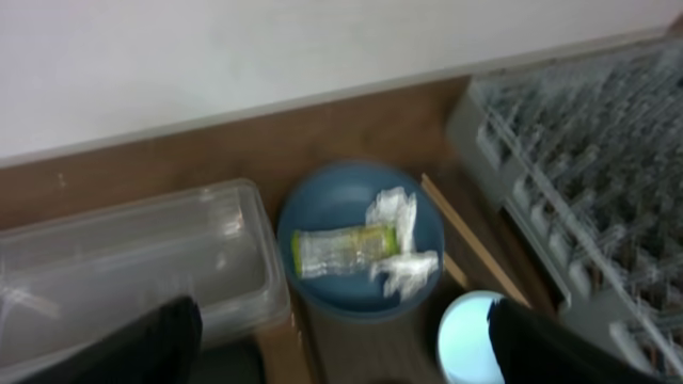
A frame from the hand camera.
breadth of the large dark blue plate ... 197 mm
